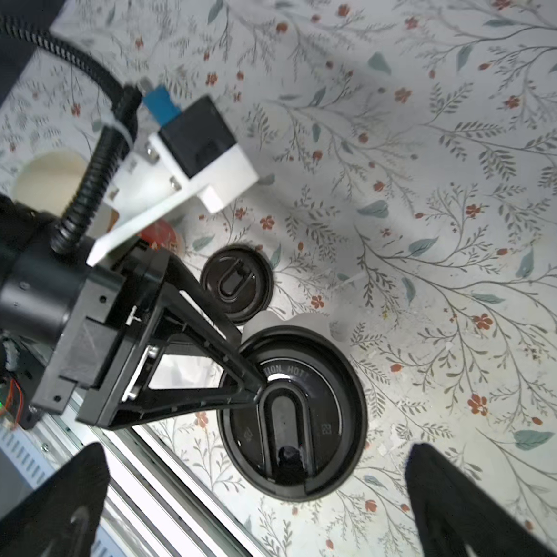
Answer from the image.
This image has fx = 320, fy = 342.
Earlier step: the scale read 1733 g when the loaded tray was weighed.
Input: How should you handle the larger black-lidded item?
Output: Grip it gently by its sides and keep it upright, in case it holds hot liquid.
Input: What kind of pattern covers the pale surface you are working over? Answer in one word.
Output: Floral
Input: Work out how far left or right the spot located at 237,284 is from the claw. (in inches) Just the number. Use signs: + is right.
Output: -1.2
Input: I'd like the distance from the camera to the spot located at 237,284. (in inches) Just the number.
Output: 14.3
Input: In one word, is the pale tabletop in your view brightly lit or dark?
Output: Bright
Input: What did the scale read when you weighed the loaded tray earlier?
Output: 1733 g
